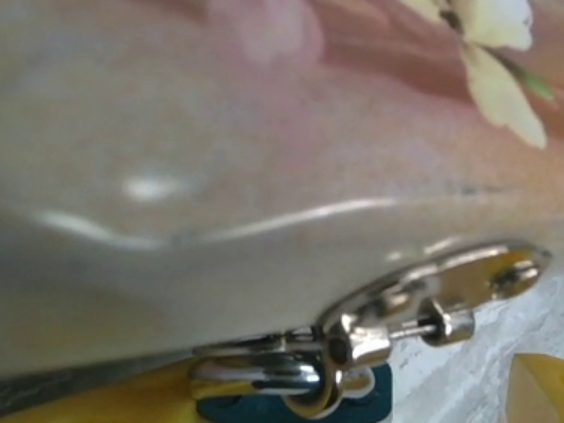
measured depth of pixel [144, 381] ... 0.084 m
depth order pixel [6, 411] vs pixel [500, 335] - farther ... pixel [500, 335]
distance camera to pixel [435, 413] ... 0.139 m
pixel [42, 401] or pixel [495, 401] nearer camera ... pixel [42, 401]
